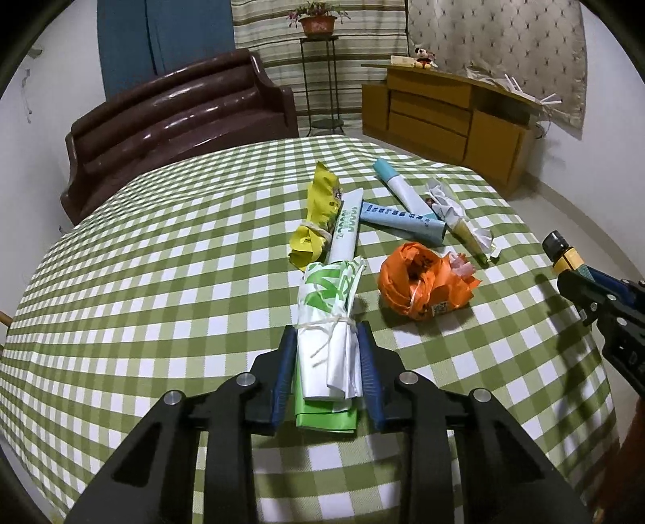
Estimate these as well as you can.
1. How far is the spot at <281, 123> from where the picture was taken? Answer in cm. A rough figure will do.
Approximately 158 centimeters
2. Distance, the spot at <498, 284> to the spot at <246, 93>? Answer in cm. A rough figure will do.
Approximately 228 centimeters
3. Are the camera and the spot at <148, 390> separated by more than 9 centimeters?
Yep
4. is the spot at <246, 93> behind the spot at <498, 284> depth-wise
Yep
